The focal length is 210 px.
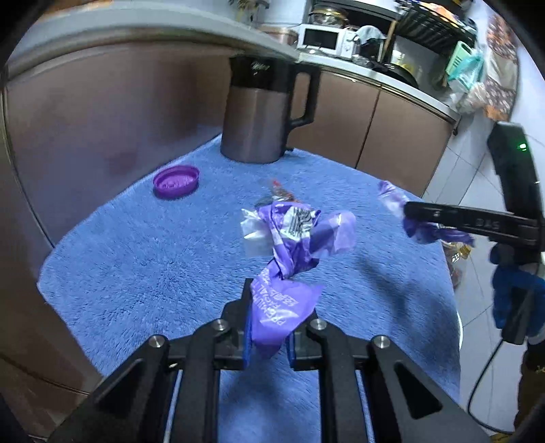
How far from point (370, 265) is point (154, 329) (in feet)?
0.906

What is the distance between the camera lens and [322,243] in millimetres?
117

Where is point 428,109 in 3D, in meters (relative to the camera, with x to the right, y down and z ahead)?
(0.803, -0.607, 0.700)

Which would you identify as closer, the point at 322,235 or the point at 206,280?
the point at 322,235

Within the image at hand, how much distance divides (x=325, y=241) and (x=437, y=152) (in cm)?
119.4

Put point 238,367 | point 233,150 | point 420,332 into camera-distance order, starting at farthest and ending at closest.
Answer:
point 233,150
point 420,332
point 238,367

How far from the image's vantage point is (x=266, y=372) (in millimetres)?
155

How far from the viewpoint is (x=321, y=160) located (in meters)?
0.506

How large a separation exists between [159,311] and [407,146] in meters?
1.213

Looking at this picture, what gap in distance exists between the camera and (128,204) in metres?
0.287

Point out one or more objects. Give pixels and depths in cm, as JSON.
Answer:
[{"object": "blue towel", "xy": [136, 258], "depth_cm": 21.9}, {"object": "purple lid", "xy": [175, 180], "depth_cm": 34.7}, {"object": "black handle", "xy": [311, 96], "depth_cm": 39.1}, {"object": "crumpled purple wrapper", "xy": [292, 245], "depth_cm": 11.6}]

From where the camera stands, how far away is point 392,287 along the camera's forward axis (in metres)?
0.240

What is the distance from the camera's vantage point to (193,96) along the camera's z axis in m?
0.380

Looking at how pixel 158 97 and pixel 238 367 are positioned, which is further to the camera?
pixel 158 97

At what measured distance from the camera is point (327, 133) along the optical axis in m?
1.031

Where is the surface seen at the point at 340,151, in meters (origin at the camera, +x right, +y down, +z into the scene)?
(0.392, -0.429, 1.062)

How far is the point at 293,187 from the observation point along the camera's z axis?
0.387 m

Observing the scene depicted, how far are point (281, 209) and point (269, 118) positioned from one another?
0.339 meters
